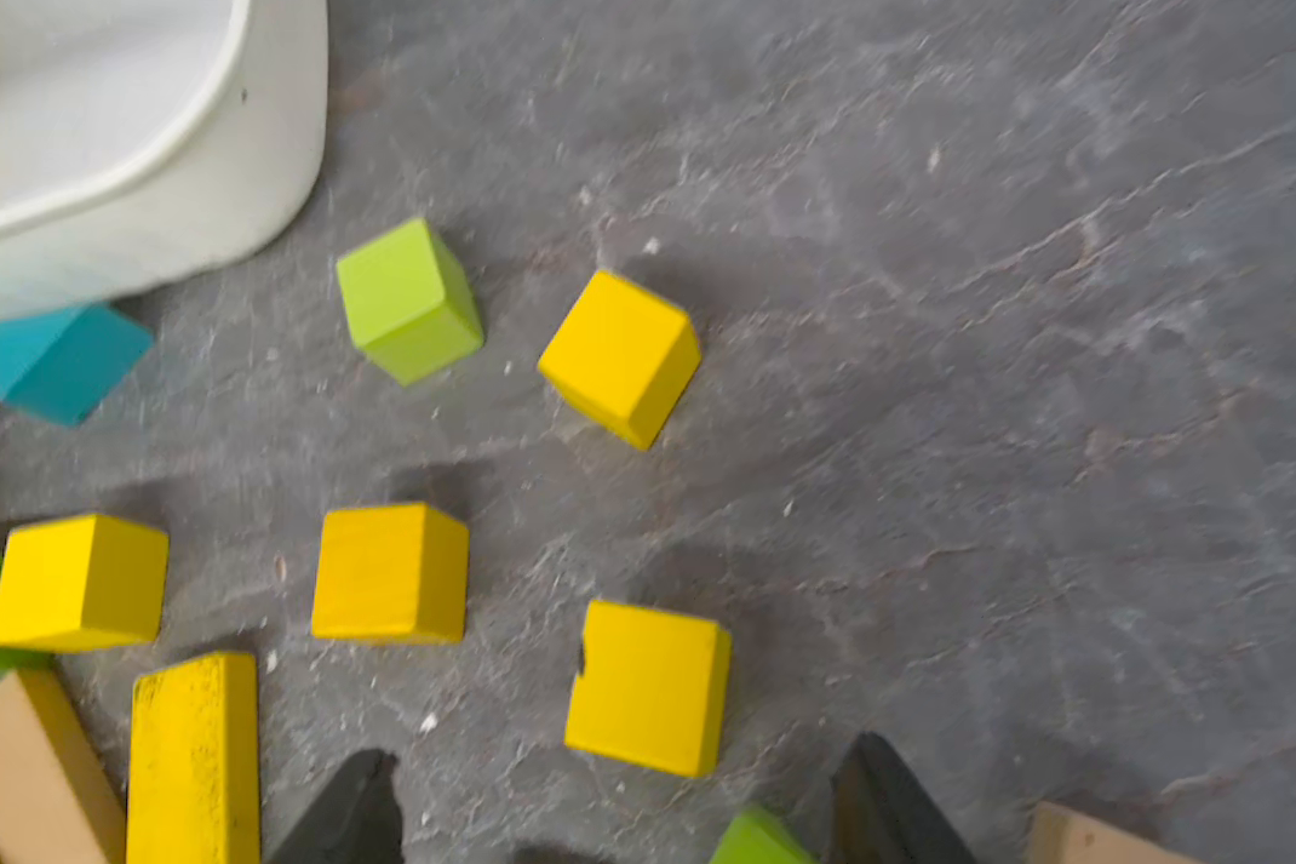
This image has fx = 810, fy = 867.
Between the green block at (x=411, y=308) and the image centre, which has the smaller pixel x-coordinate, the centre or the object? the object
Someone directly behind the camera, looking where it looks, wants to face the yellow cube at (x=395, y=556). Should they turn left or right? left
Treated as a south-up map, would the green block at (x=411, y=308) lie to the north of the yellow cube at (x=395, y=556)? no
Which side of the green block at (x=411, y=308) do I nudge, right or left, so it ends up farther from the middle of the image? right
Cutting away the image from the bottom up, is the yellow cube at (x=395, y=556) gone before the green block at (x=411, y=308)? yes
